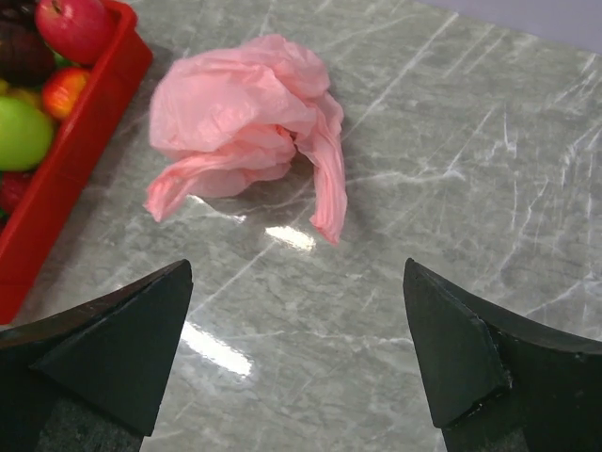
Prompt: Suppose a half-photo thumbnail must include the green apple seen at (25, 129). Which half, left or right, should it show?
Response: left

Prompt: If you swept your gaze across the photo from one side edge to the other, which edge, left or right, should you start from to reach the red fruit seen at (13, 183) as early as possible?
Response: left

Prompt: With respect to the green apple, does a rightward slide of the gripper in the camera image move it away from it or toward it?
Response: away from it

